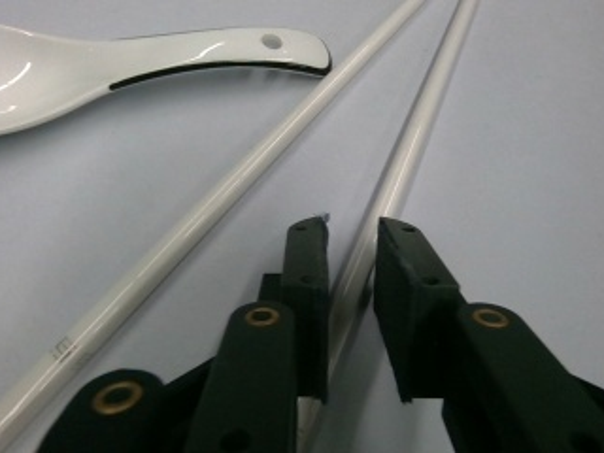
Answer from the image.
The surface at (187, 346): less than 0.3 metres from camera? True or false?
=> true
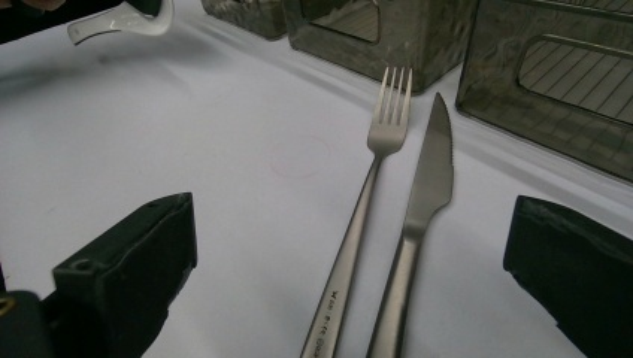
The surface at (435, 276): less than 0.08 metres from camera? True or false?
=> false
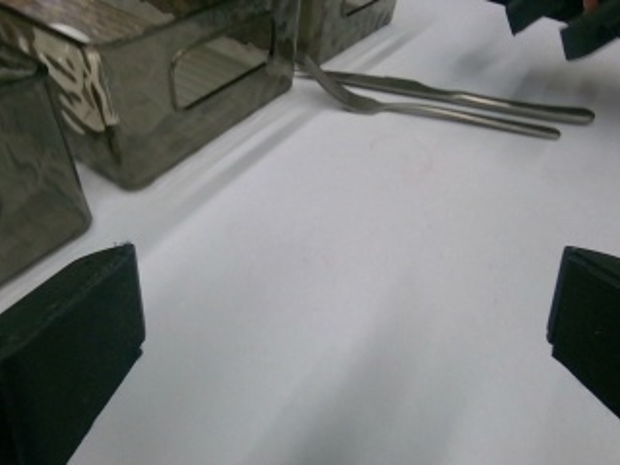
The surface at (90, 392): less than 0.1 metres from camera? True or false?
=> true
